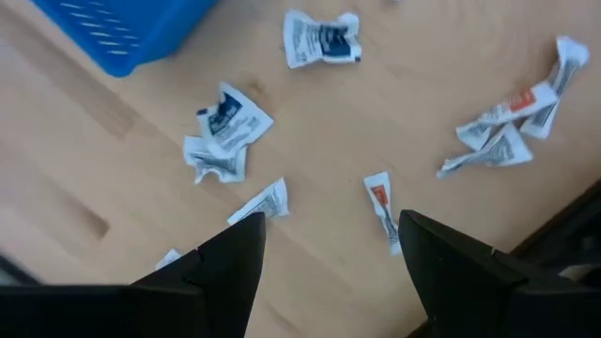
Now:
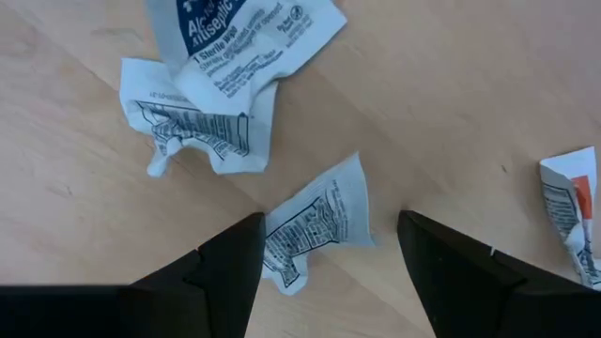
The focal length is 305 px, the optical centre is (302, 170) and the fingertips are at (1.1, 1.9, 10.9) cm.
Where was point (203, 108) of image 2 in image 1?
[216, 156]
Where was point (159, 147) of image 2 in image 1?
[198, 172]
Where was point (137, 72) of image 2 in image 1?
[190, 141]
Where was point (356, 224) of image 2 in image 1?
[283, 206]
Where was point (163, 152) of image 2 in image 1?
[200, 173]
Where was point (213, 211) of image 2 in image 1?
[220, 201]
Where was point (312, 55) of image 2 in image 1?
[261, 135]
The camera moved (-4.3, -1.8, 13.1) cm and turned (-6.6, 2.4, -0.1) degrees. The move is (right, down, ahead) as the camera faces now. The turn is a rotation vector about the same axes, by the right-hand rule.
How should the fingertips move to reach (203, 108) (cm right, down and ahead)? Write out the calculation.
In image 1: (216, 156)
Lens distortion: small
Corrected for the turn = (216, 156) rotated by (6.6, -2.4, 0.1) degrees = (201, 120)
Shift in y = 120 - 108 = 12 px
Pixels from centre = 120 - 170 = -50 px
Depth = (focal length · move down - pixels from centre · move ahead) / shift = (305 · (-1.8) - (-50) · 13.1) / 12 = (-549 - (-655)) / 12 = 106 / 12 = 8.8 cm
Right of the camera = (x - centre x) · depth / focal length = (203 - 302) · 8.8 / 305 = -2.9 cm
Down from the camera = (y - centre y) · depth / focal length = (108 - 170) · 8.8 / 305 = -1.8 cm
From the fingertips = (right, down, depth) - fingertips = (-2.9, -1.8, 8.8) - (1.1, 1.9, 10.9) = (-4.0, -3.7, -2.1) cm
Would the fingertips close on that exact spot? no
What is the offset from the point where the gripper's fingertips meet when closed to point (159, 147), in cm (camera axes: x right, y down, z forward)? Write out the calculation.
In image 1: (198, 172)
Lens distortion: small, but there's too little parallax to triangulate reliably
Depth by eye ≈ 9.6 cm
Right of the camera = (x - centre x) · depth / focal length = (159 - 302) · 9.6 / 305 = -4.5 cm
Down from the camera = (y - centre y) · depth / focal length = (147 - 170) · 9.6 / 305 = -0.7 cm
From the fingertips = (right, down, depth) - fingertips = (-4.5, -0.7, 9.6) - (1.1, 1.9, 10.9) = (-5.6, -2.6, -1.3) cm
Would the fingertips close on that exact spot? no
